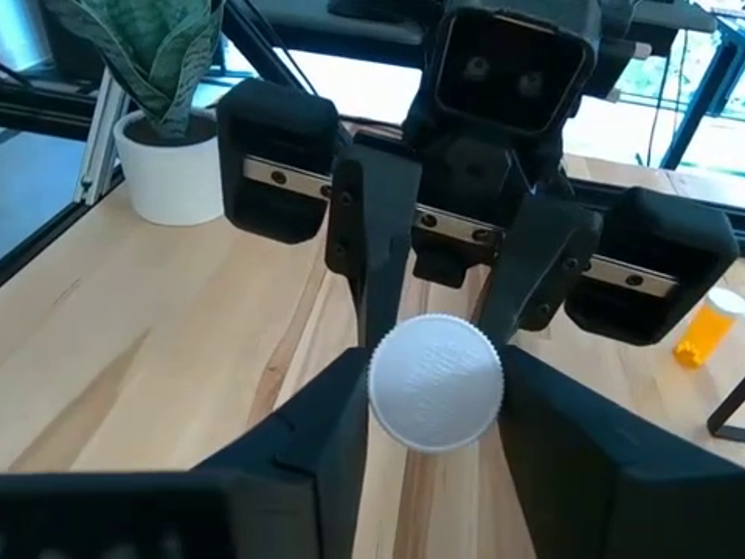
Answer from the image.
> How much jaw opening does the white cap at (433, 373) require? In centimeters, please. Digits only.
2.5
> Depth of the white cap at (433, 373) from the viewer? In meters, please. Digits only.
0.094
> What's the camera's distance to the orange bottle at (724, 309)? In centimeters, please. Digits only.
34.9
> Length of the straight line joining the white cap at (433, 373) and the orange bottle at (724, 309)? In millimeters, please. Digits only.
340
